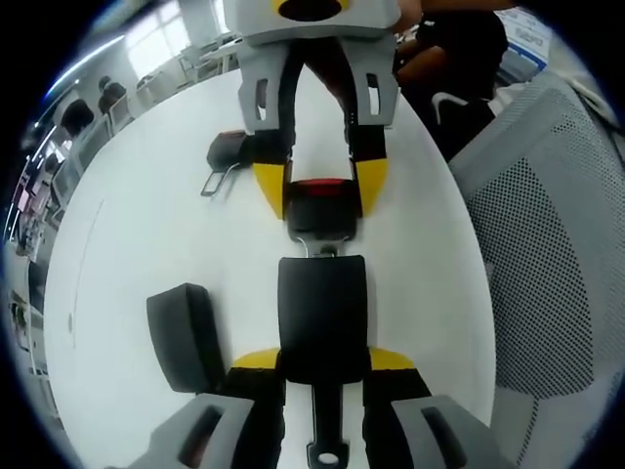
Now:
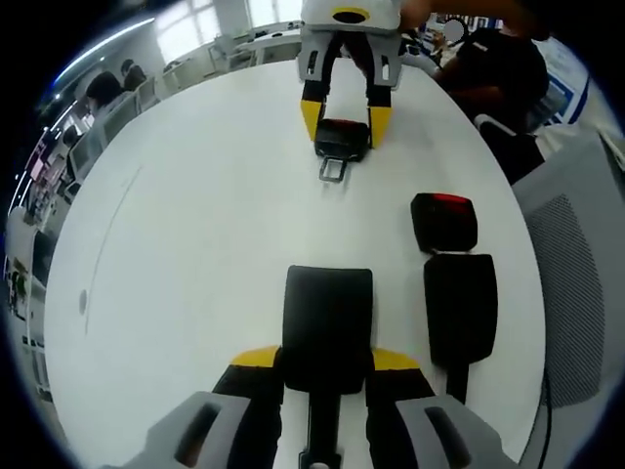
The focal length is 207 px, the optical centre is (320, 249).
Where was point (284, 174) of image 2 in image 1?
[185, 197]
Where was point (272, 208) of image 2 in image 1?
[172, 231]
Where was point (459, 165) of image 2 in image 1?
hidden
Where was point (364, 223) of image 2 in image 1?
[234, 235]
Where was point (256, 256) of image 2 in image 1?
[159, 273]
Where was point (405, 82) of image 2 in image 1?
hidden
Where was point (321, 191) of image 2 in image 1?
[207, 209]
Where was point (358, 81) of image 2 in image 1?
hidden
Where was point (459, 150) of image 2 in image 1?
hidden
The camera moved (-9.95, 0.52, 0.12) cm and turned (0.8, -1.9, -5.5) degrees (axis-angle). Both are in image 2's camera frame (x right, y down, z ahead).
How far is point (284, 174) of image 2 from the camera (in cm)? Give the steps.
In image 1: (185, 197)
Lens distortion: too large to triangulate
Depth by eye ≈ 18.8 cm
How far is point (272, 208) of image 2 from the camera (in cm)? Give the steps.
In image 1: (172, 231)
Lens distortion: too large to triangulate
Depth by eye ≈ 17.2 cm
